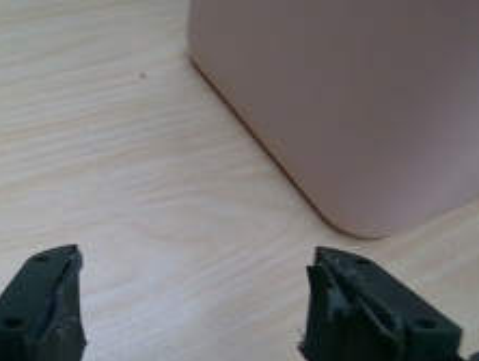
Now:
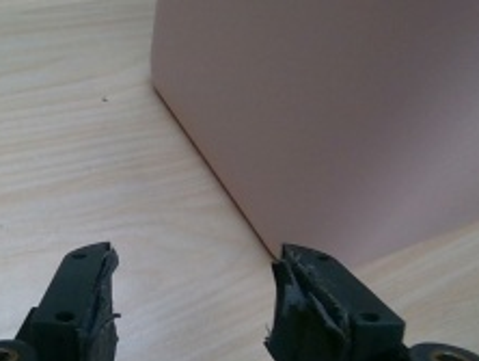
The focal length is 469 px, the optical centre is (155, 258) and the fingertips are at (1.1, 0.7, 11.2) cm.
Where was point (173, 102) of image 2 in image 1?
[212, 75]
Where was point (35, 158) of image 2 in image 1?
[80, 136]
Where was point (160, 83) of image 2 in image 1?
[198, 58]
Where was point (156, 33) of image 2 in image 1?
[191, 16]
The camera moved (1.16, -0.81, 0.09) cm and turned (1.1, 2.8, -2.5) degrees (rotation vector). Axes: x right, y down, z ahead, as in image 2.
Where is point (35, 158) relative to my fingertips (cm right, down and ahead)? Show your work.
Match in image 1: (80, 136)
Lens distortion: small
Corrected for the turn = (80, 136) rotated by (-1.1, -2.8, 2.5) degrees = (62, 141)
Shift in x = 62 - 35 = 27 px
Pixels from centre = 62 - 155 = -93 px
Depth = (focal length * move right - pixels from centre * move ahead) / shift = (469 * 1.16 - (-93) * 0.09) / 27 = (544.04 - (-8.37)) / 27 = 552.41 / 27 = 20.5 cm
Right of the camera = (x - centre x) * depth / focal length = (35 - 155) * 20.5 / 469 = -5.2 cm
Down from the camera = (y - centre y) * depth / focal length = (158 - 258) * 20.5 / 469 = -4.4 cm
Offset = (right, down, depth) - fingertips = (-5.2, -4.4, 20.5) - (1.1, 0.7, 11.2) = (-6.3, -5.1, 9.3) cm
Between the fingers? no
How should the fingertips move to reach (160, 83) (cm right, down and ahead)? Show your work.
Match in image 1: (198, 58)
Lens distortion: small
Corrected for the turn = (198, 58) rotated by (-1.1, -2.8, 2.5) degrees = (183, 71)
Shift in x = 183 - 160 = 23 px
Pixels from centre = 183 - 155 = 28 px
Depth = (focal length * move right - pixels from centre * move ahead) / shift = (469 * 1.16 - 28 * 0.09) / 23 = (544.04 - 2.52) / 23 = 541.52 / 23 = 23.5 cm
Right of the camera = (x - centre x) * depth / focal length = (160 - 155) * 23.5 / 469 = 0.3 cm
Down from the camera = (y - centre y) * depth / focal length = (83 - 258) * 23.5 / 469 = -8.8 cm
Offset = (right, down, depth) - fingertips = (0.3, -8.8, 23.5) - (1.1, 0.7, 11.2) = (-0.8, -9.5, 12.3) cm
Between the fingers? no
